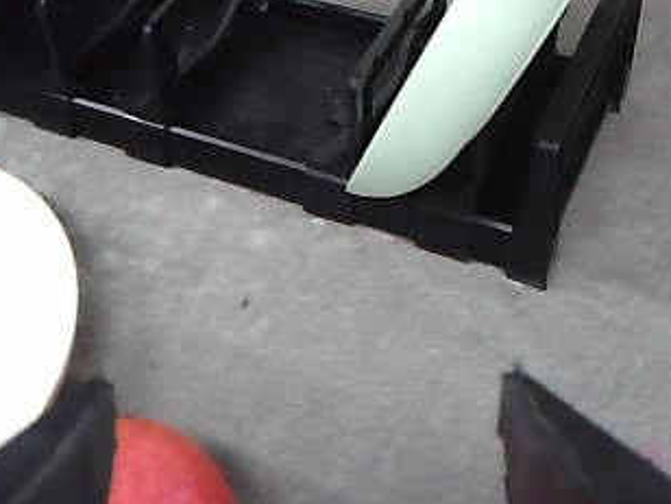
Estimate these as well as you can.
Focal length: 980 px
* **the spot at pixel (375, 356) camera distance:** 37.3 centimeters
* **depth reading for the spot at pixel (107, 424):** 11.9 centimeters
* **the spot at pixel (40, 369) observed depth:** 37.2 centimeters
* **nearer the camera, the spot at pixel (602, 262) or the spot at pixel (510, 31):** The spot at pixel (510, 31)
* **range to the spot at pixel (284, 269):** 40.2 centimeters
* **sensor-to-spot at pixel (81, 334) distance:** 39.3 centimeters
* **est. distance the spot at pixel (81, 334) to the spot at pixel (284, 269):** 8.5 centimeters
